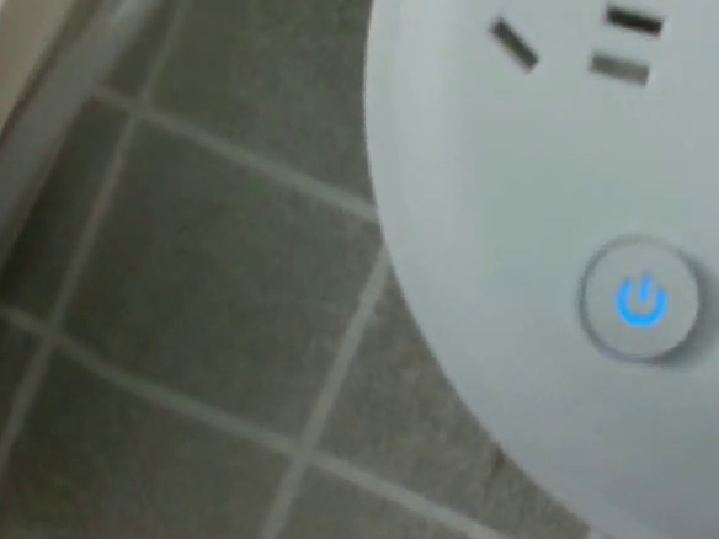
Please tell me the depth of the blue button at [642, 303] as seen from the camera. In millimetres, please. 141 millimeters
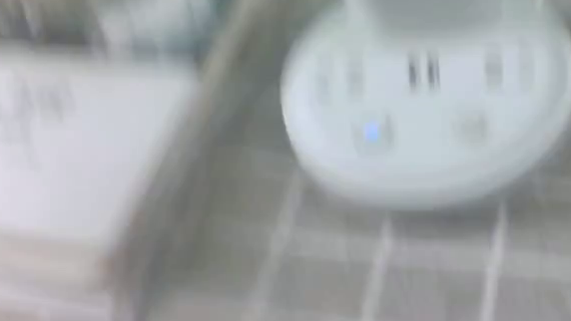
Please tell me the depth of the blurred lamp at [430, 97] as seen from the camera. In millimetres, please. 415 millimeters
